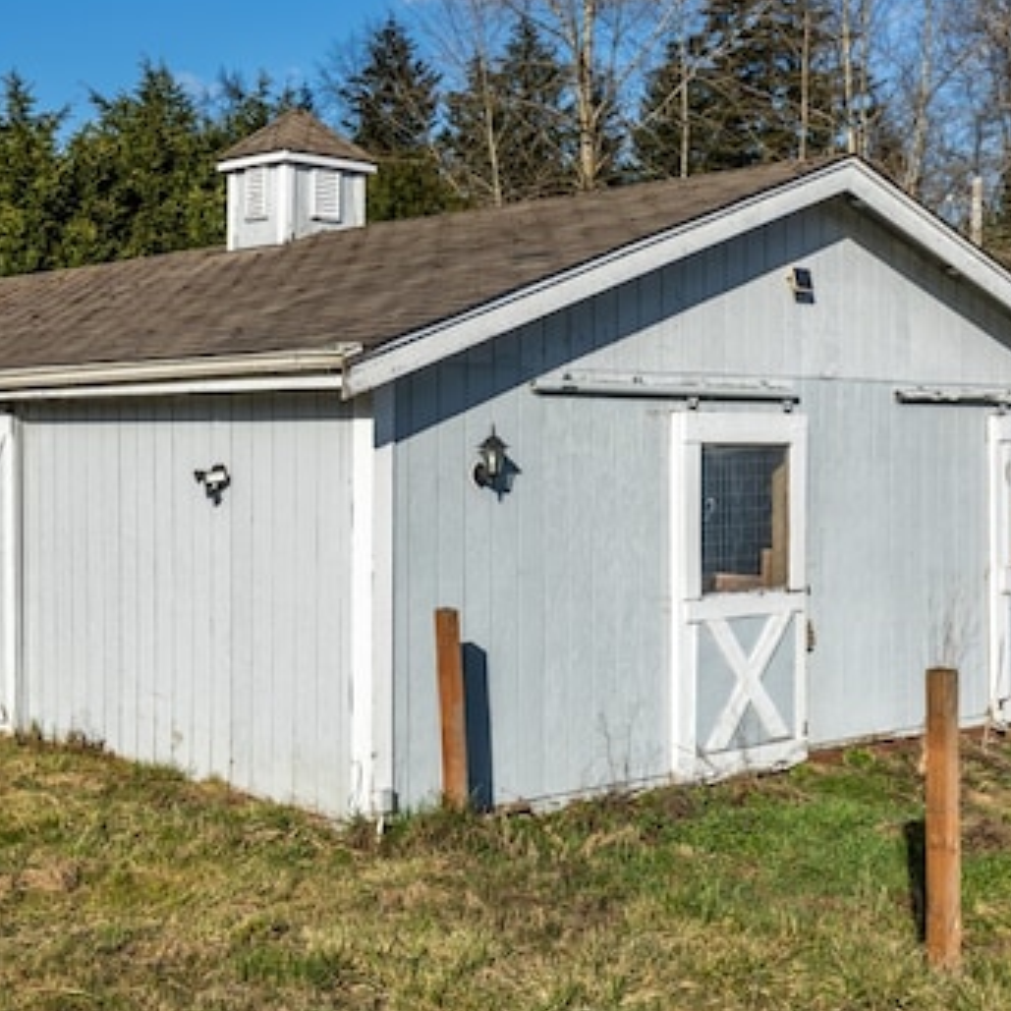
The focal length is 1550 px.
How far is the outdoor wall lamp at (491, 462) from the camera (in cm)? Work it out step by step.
Endpoints: (495, 429), (478, 488)
True size ≈ 29.3 cm
Apparent size = √((495 - 478)² + (488 - 429)²) = 61 px
Depth = focal length × true size / apparent size = 1550 × 29.3 / 61 = 744.5 cm
